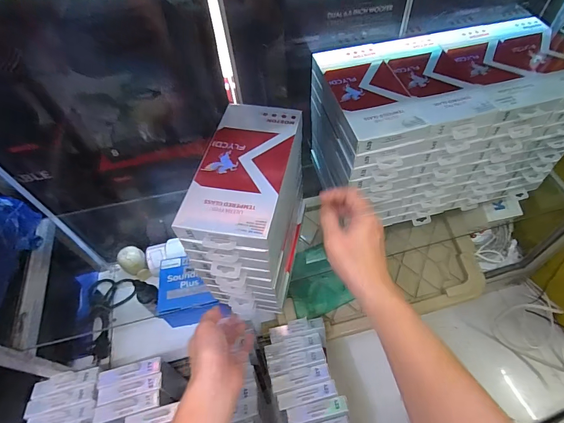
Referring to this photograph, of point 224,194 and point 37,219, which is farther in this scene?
point 37,219

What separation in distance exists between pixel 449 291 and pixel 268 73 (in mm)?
655

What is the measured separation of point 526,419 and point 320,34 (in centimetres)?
86.9

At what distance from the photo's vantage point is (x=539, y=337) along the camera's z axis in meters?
0.753

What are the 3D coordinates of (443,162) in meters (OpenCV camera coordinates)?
(0.240, -0.072, 0.486)

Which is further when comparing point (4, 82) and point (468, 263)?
point (468, 263)

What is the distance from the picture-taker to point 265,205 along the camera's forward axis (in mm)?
369

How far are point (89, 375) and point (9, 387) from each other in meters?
0.109

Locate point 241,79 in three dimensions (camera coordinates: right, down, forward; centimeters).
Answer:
(-9.3, -31.1, 81.6)

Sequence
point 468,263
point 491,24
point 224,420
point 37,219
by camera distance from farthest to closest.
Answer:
point 468,263
point 37,219
point 491,24
point 224,420

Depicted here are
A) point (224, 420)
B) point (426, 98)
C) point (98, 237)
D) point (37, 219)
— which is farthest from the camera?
point (98, 237)

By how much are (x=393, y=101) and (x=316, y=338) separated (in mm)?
429

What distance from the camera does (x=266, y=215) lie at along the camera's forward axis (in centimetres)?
36.2

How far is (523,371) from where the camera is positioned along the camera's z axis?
729mm

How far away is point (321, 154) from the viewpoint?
636 mm

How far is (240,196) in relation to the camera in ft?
1.258

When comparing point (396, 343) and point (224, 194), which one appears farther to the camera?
point (224, 194)

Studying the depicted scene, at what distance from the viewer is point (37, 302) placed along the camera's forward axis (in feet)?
1.969

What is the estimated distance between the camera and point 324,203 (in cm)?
43.6

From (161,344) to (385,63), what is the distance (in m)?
0.740

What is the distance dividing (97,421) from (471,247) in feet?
2.655

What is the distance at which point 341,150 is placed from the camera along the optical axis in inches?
19.54

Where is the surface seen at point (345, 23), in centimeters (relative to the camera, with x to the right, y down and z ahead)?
(9.9, -29.1, 52.1)
